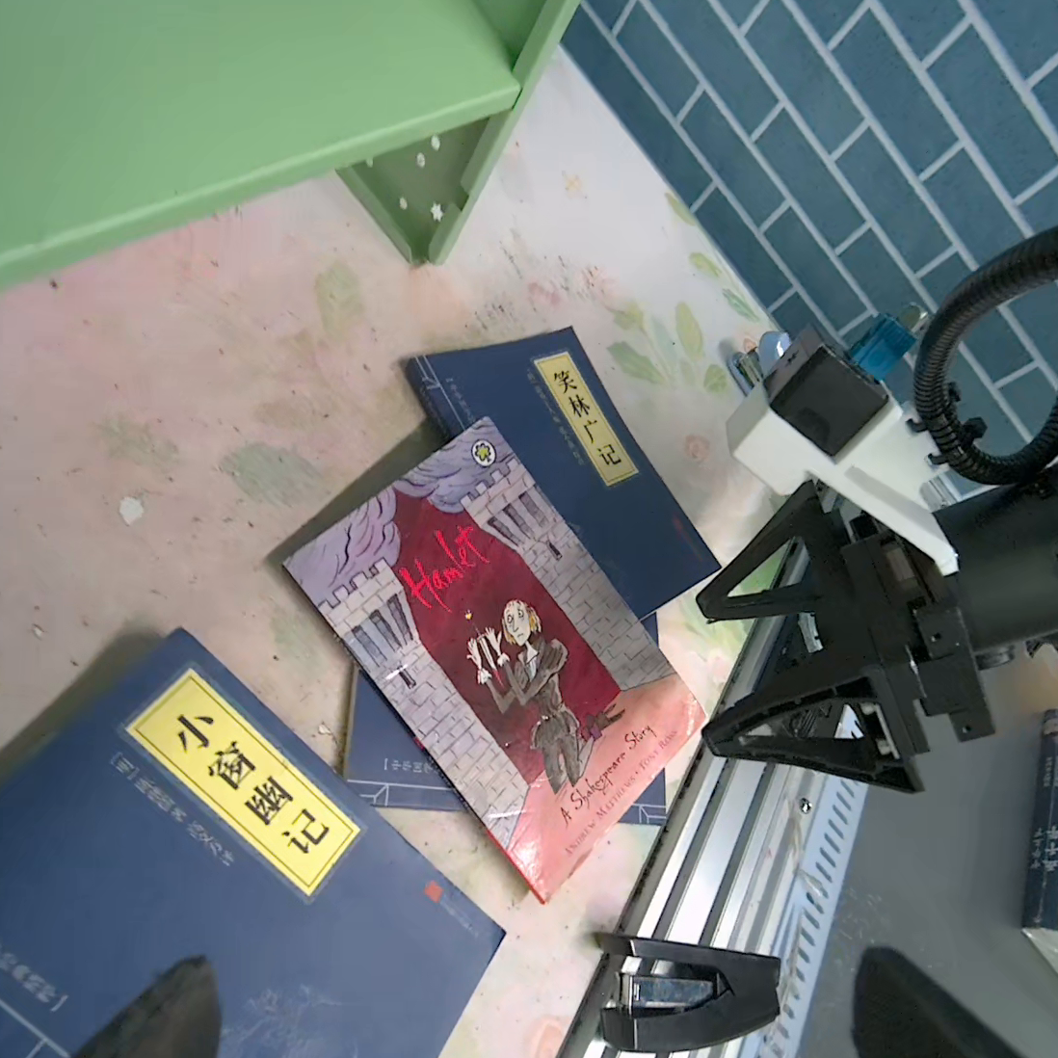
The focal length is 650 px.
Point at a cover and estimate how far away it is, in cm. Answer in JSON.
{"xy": [529, 385], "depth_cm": 41.3}
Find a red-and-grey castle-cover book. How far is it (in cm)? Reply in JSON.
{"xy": [464, 594], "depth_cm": 33.4}
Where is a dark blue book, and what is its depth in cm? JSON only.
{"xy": [175, 838], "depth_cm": 24.3}
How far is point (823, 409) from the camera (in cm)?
21.3
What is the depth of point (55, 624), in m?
0.261
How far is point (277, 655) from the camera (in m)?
0.303
